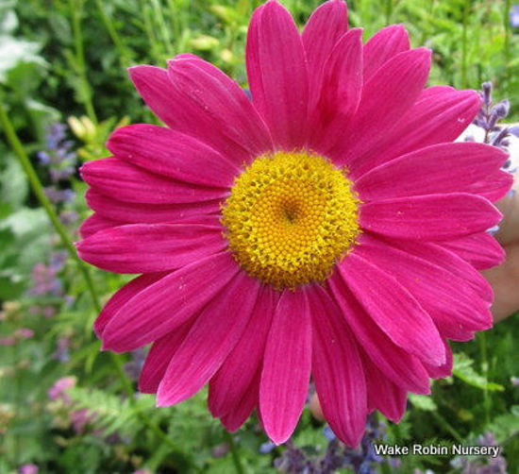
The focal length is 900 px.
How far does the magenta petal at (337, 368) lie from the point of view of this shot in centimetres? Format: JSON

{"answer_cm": 12.8}

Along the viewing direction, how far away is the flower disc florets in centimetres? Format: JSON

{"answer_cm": 13.6}

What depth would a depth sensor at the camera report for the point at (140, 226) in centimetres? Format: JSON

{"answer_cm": 12.5}

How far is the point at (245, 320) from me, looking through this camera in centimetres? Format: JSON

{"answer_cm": 13.4}

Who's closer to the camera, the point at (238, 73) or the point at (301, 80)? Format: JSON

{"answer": "point at (301, 80)"}

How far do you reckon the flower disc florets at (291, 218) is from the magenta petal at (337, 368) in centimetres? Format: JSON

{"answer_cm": 2.4}

